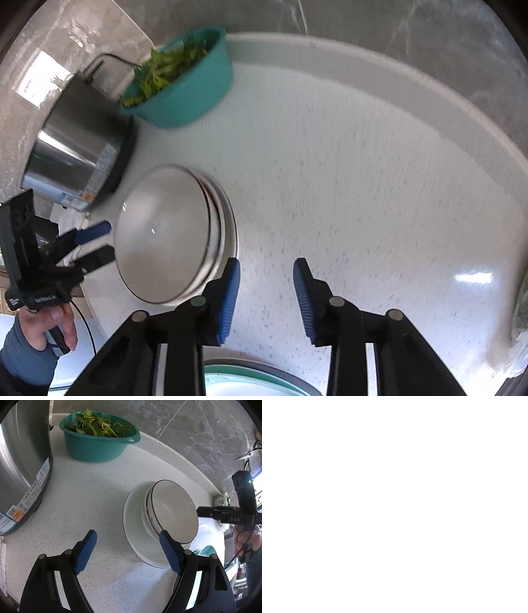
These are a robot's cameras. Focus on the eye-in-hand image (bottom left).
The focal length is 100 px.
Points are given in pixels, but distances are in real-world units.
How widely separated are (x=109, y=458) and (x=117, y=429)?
0.087 meters

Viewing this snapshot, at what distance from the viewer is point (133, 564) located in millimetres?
180

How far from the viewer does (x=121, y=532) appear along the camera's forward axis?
198mm

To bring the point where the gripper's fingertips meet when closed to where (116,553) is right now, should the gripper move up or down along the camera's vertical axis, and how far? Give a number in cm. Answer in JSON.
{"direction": "down", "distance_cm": 5.7}

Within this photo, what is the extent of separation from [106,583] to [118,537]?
0.100 meters

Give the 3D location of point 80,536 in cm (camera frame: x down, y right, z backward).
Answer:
(5.8, -8.5, -16.4)

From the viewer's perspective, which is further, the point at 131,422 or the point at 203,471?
the point at 203,471

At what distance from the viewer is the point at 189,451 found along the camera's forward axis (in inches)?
12.93

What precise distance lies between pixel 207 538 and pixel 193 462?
34.1 centimetres

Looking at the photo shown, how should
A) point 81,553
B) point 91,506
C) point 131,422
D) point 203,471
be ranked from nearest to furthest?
point 81,553 → point 91,506 → point 131,422 → point 203,471

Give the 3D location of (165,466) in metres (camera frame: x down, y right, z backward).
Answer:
(-0.157, 0.153, -0.366)

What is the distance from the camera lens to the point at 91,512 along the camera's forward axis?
0.191m

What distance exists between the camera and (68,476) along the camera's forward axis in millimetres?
197

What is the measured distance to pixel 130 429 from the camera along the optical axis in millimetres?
236

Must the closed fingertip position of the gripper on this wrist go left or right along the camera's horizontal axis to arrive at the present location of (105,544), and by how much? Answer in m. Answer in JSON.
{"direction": "left", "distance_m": 0.042}

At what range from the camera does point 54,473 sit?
0.185 metres

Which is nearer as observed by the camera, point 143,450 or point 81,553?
point 81,553

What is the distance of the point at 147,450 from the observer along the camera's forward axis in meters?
0.356

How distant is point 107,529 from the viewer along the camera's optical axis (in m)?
0.190

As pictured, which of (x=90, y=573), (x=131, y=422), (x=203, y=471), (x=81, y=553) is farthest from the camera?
(x=203, y=471)

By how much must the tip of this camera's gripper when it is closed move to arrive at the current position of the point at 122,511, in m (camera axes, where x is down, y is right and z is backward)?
(-0.022, -0.012, -0.087)

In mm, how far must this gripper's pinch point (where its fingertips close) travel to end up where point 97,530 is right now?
77

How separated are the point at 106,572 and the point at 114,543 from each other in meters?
0.060

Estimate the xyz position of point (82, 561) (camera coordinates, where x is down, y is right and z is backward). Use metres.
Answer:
(0.047, -0.038, -0.067)

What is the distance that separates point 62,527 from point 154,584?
0.230m

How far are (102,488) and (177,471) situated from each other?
0.342m

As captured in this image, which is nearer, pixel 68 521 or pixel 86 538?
pixel 86 538
